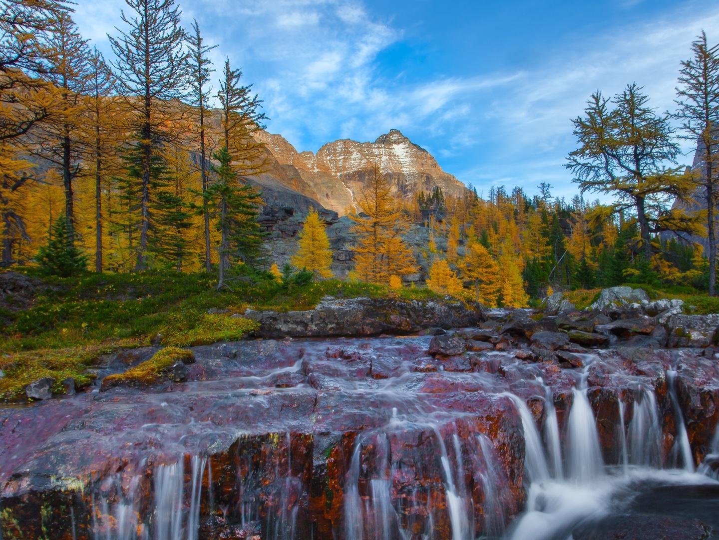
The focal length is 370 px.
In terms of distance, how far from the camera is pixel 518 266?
58.2 meters

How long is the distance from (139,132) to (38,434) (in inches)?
829

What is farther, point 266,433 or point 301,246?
point 301,246

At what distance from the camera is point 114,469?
481 cm

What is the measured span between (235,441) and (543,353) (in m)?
7.18

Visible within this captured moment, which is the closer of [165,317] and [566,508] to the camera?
[566,508]

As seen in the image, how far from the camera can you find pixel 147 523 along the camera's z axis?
476cm

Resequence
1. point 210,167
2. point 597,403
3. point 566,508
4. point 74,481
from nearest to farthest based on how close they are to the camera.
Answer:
point 74,481 → point 566,508 → point 597,403 → point 210,167

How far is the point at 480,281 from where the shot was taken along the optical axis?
190 feet

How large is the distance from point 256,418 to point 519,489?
4418mm

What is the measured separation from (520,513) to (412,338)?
6.22 m

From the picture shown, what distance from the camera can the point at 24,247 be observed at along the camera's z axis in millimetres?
26636

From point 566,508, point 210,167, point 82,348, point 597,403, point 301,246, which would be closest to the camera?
point 566,508

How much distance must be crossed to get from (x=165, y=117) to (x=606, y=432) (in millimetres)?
24928

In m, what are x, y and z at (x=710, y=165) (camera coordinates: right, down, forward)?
(17.91, -5.28, 17.45)

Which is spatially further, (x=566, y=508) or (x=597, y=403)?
(x=597, y=403)

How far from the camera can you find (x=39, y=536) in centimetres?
454

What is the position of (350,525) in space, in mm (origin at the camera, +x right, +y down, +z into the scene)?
(-101, 3473, 5014)

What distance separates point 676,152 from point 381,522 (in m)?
24.6

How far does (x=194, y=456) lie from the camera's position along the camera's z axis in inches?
197

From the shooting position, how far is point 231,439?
17.0 feet

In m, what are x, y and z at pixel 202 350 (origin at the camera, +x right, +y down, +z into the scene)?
(-4.05, 2.11, 9.93)

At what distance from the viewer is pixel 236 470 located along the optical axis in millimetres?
5055
